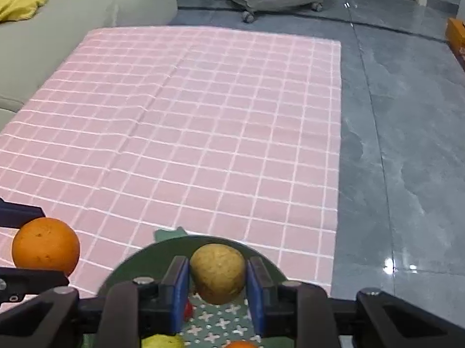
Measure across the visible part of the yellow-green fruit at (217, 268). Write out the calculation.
True size ≈ 2.2 cm
Edge pixels: (217, 244), (217, 304)
Size in the image = 304 - 244 = 60 px
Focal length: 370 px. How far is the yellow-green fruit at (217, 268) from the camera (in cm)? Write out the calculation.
Distance from the camera = focal length * true size / size in the image = 370 * 2.2 / 60 = 13.6 cm
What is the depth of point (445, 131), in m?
1.230
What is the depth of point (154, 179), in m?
0.535
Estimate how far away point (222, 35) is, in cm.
85.8
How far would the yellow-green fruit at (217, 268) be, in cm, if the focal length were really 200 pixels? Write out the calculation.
Distance from the camera = focal length * true size / size in the image = 200 * 2.2 / 60 = 7.3 cm
